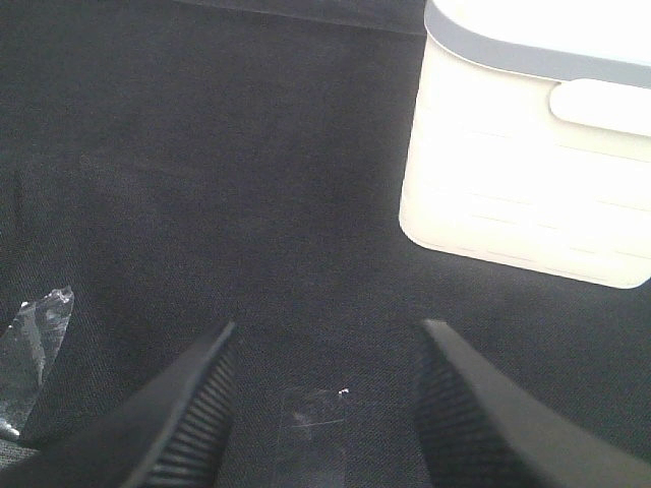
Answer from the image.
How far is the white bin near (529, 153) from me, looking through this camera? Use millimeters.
325 millimeters.
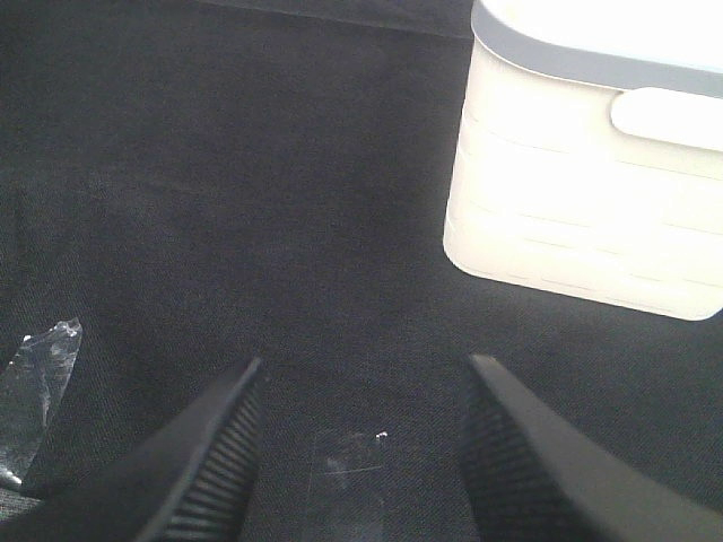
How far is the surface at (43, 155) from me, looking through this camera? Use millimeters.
479 millimeters.
